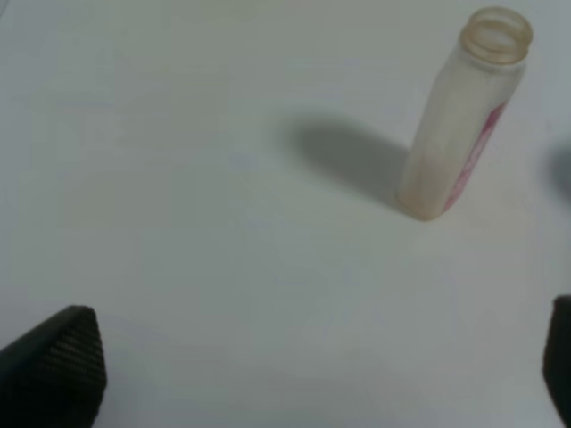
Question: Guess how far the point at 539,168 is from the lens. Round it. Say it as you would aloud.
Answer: Forty-five centimetres.

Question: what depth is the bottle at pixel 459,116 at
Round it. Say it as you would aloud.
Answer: Thirty-three centimetres.

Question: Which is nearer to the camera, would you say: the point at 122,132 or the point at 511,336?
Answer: The point at 511,336.

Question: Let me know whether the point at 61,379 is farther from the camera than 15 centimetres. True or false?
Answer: False.

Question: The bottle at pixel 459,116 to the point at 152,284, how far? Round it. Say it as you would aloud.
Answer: Twenty-two centimetres.

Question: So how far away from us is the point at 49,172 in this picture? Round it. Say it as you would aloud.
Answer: Forty-two centimetres.

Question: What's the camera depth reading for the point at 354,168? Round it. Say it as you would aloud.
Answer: Forty-four centimetres.

